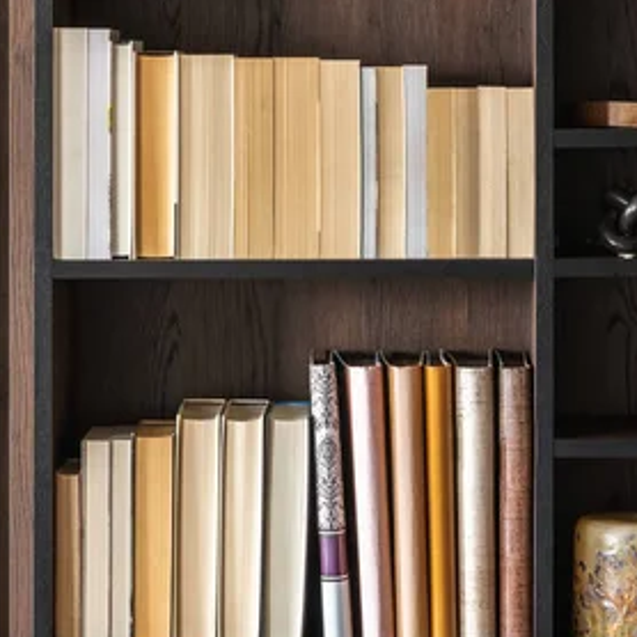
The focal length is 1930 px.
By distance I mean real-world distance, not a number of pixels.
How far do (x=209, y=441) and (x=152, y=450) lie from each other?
7cm

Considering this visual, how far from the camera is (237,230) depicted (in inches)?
86.9

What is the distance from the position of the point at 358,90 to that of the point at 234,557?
1.83 feet

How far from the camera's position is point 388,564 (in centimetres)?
222

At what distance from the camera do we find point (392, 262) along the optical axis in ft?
7.13

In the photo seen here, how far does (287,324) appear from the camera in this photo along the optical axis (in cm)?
240

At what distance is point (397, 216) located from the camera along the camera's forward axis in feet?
7.28

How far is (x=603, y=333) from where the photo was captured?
2.37 meters

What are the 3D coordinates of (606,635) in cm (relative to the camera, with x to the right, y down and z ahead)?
(33, 36, 219)

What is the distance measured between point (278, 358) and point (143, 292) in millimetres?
186

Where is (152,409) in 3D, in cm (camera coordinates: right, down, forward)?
(-21, 11, 241)

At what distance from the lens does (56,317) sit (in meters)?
2.27

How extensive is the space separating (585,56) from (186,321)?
0.59 metres

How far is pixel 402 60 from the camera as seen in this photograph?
7.83ft

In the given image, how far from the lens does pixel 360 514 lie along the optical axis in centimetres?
221

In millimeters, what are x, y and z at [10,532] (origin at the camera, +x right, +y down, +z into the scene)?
(-371, 258, 2343)

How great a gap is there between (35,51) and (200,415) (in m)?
0.46

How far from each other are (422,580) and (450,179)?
462 mm
